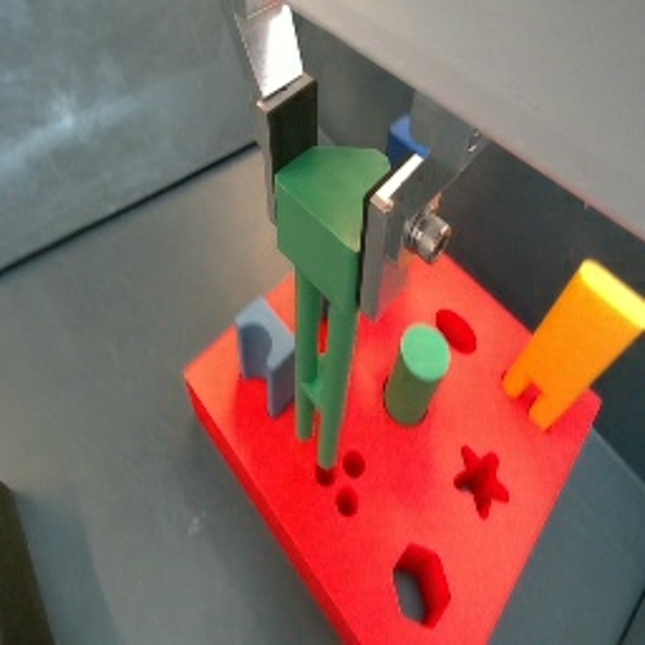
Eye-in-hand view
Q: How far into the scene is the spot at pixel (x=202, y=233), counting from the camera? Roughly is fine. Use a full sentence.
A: The spot at pixel (x=202, y=233) has a depth from the camera of 42 cm.
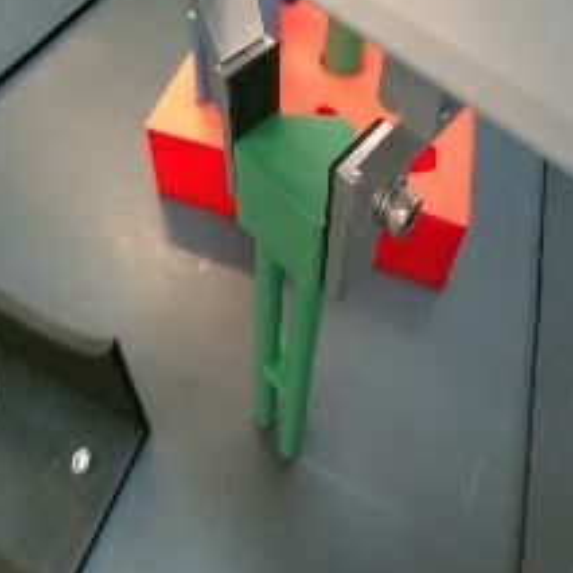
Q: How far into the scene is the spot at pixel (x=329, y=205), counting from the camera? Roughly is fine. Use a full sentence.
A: The spot at pixel (x=329, y=205) has a depth from the camera of 13 cm.
